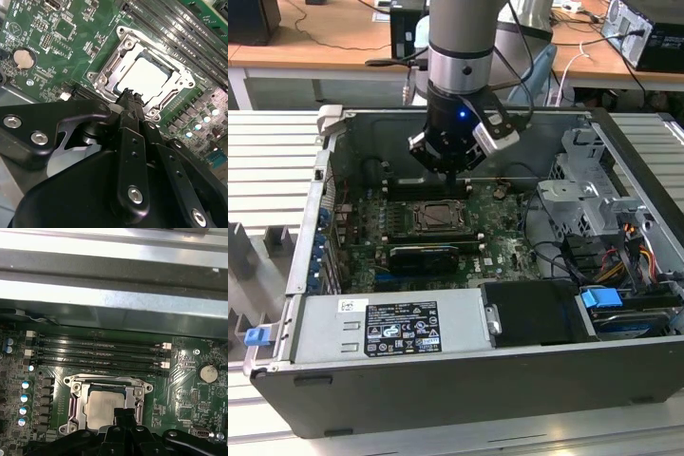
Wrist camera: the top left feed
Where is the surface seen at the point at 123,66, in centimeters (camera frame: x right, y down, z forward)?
(0.9, -4.8, 19.0)

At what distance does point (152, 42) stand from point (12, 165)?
0.16 m

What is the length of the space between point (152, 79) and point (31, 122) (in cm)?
14.6

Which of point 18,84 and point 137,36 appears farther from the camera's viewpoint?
point 18,84

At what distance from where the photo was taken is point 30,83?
21.0 cm

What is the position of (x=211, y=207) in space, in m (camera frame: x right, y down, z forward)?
(0.045, 0.043, 0.085)

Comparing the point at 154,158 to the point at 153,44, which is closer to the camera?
the point at 154,158

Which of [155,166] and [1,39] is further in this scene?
[1,39]

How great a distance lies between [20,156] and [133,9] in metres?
0.15

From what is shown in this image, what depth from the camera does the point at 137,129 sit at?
11.1cm

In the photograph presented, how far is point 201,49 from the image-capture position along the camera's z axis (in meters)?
0.18

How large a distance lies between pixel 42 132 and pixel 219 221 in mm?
81

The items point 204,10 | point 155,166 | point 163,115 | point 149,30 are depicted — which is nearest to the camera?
point 155,166

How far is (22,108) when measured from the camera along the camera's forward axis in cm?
7.9

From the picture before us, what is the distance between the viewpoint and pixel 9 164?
0.220 feet

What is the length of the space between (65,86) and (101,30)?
0.07 metres

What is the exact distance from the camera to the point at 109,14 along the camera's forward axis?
171mm

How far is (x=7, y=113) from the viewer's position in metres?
0.07

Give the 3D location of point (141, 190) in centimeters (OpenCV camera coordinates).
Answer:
(1.0, 2.7, 6.5)

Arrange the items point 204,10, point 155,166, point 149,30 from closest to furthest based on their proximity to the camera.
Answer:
point 155,166 < point 204,10 < point 149,30

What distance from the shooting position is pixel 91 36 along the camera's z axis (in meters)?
0.18

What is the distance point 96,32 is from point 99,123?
112mm

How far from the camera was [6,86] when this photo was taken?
0.21 metres
